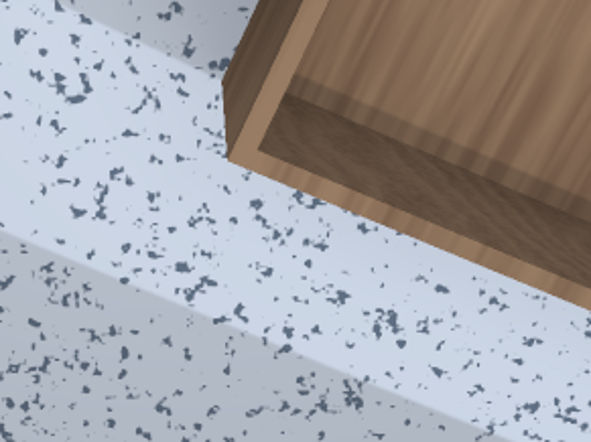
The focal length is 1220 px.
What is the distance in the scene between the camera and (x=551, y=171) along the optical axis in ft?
0.957

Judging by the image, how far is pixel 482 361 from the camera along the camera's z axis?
0.314 metres

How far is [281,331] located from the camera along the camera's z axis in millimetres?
306

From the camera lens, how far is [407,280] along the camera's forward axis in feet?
0.995

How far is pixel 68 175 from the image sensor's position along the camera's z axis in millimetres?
286

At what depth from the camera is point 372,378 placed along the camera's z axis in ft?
1.027
